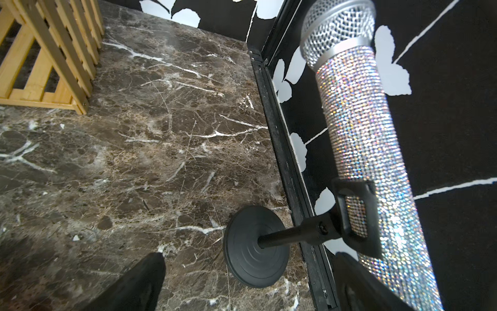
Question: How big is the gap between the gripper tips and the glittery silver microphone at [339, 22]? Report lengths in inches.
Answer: ~6 in.

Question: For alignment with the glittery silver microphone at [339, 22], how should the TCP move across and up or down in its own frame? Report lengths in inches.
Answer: Right by 2 in, up by 4 in.

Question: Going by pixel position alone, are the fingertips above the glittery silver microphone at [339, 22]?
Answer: No.

